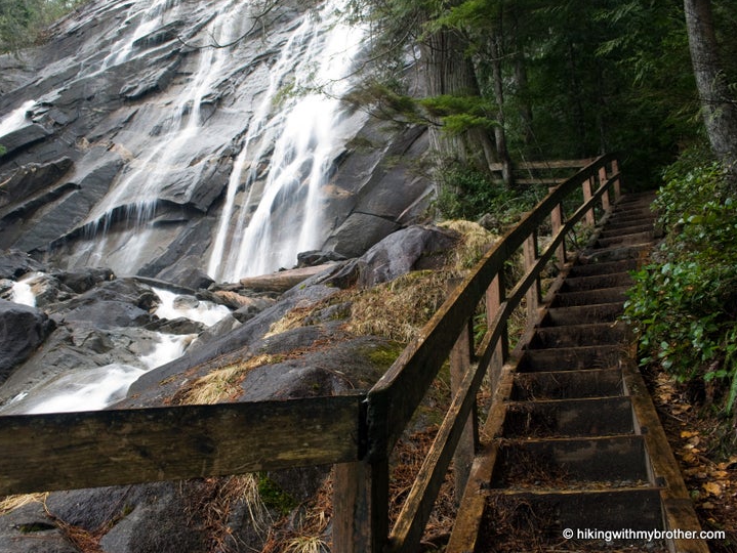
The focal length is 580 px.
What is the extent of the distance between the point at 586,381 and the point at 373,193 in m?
14.7

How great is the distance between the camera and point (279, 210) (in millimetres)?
20247

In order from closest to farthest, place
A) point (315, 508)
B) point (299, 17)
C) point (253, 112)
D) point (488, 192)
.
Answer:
point (315, 508)
point (488, 192)
point (253, 112)
point (299, 17)

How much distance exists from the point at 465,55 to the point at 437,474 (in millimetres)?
9850

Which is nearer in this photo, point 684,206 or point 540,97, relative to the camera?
point 684,206

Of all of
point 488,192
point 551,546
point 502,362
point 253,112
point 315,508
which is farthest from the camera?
point 253,112

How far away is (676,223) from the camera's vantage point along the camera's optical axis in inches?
253

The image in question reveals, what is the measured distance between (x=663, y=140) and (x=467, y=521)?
1398cm

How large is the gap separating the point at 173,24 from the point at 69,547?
36.8 metres

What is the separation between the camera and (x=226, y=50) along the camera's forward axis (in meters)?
32.2

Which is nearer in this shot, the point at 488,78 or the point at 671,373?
the point at 671,373

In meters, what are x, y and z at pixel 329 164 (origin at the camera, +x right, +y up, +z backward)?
(-1.35, 3.89, -20.12)

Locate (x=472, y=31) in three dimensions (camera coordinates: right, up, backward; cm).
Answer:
(195, 462, -1094)

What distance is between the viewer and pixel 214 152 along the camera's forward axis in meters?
24.6

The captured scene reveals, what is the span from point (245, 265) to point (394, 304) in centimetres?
1413

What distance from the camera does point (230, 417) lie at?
4.97ft

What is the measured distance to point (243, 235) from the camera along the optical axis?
2081 centimetres

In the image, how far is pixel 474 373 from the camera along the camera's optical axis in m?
3.24

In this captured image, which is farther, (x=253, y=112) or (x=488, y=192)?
(x=253, y=112)

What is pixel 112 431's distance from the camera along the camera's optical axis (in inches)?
54.8

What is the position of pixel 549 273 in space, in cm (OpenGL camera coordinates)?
(241, 3, -771)

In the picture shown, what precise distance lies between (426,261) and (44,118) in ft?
96.7

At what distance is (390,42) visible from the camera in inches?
522
